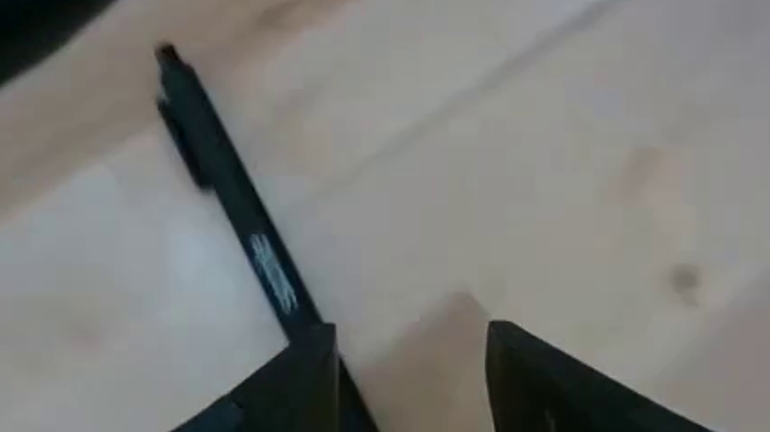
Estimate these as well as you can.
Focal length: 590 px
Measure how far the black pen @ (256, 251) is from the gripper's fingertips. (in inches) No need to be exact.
around 2 inches
